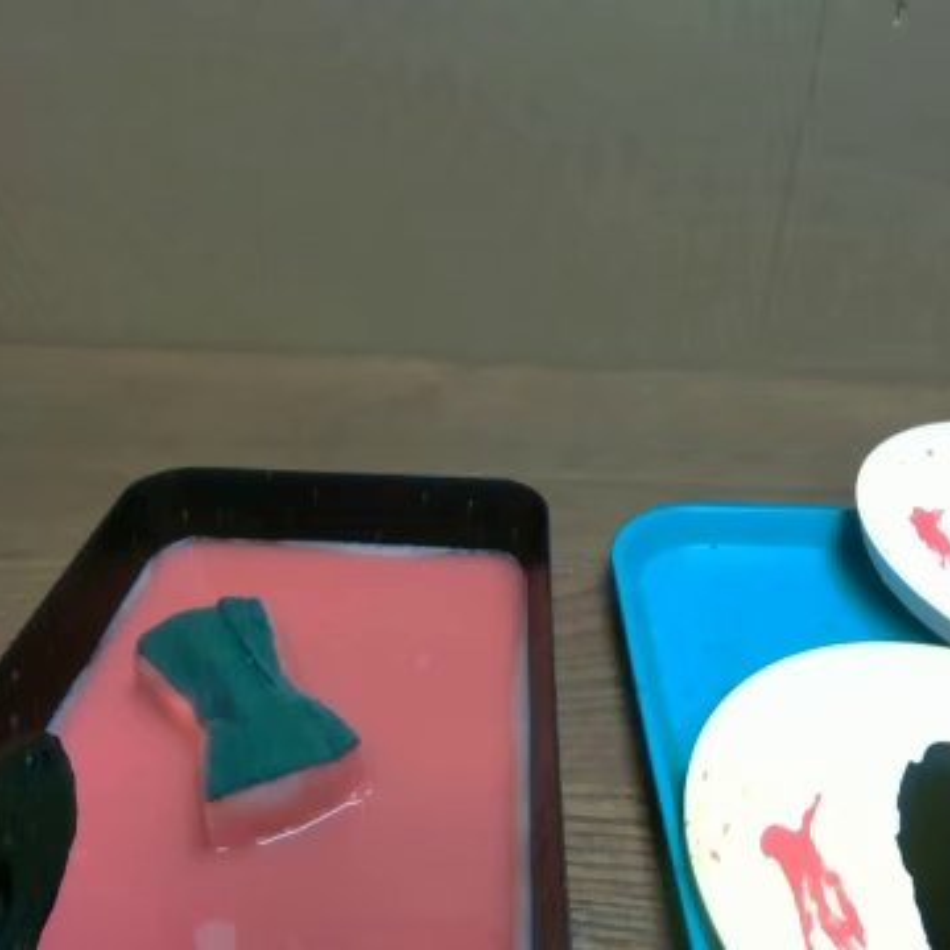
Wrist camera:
For alignment with the dark green sponge, what lateral step should the arm take? Use inches. Tell me briefly.
Something like 2.6 in left.

For alignment with the white plate located at 819,729, what lateral step should the arm take? Use inches. Tell me briefly.
Probably 4.6 in right.

How far away along the pointing direction is the white plate located at 819,729 from the gripper fingertips? Use inches. Tell me briefly.
The white plate located at 819,729: 6.3 in.

Where along the depth axis is the dark green sponge, counting from the camera? Use inches. Tell me briefly.
Around 10.7 in.

